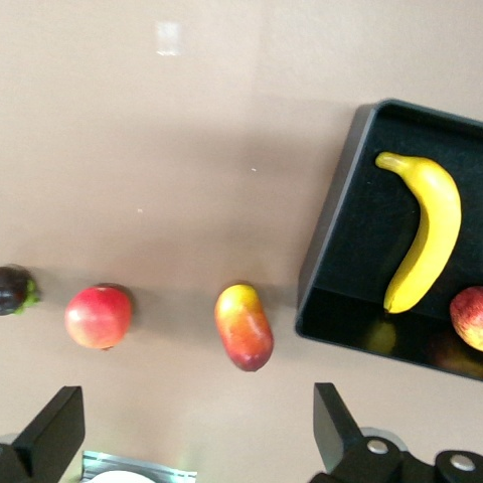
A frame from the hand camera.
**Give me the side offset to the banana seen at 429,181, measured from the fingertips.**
About 21.6 centimetres right.

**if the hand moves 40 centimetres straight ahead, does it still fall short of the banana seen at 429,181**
no

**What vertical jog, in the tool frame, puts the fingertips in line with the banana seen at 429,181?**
Shift 10.7 centimetres up to line up.

